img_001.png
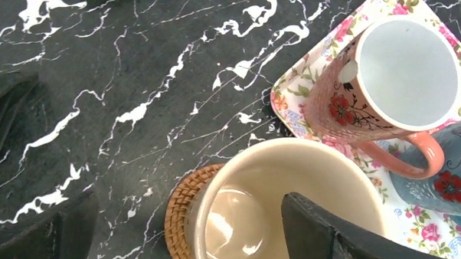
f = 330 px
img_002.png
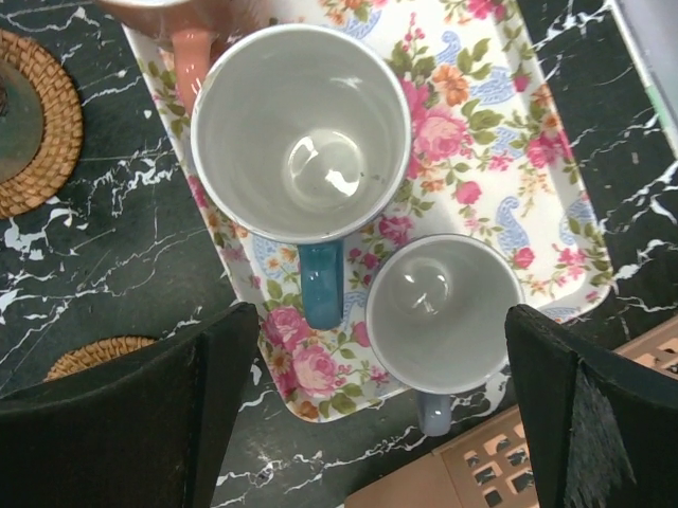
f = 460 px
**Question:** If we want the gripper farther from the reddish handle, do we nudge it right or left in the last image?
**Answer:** right

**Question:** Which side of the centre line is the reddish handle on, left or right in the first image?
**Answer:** right

